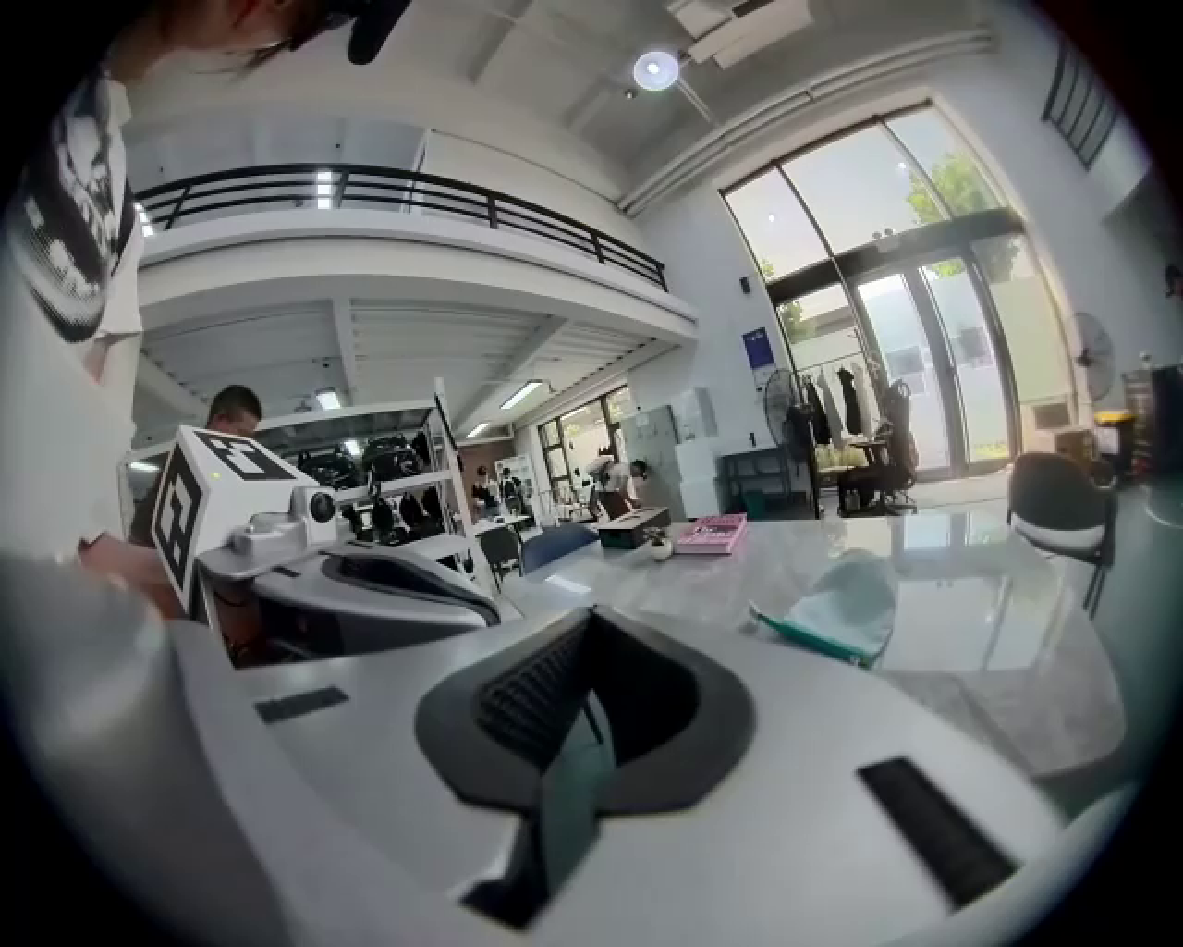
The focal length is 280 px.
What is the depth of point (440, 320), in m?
2.21
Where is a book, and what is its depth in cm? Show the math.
Position in the image: (714, 533)
Opposite edges: (679, 535), (742, 535)
Size in the image = 742 − 679 = 63 px
Actual size ≈ 17.1 cm
Distance = focal length × actual size / size in the image = 280 × 17.1 / 63 = 76.0 cm
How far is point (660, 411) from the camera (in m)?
3.65
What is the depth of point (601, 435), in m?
4.95
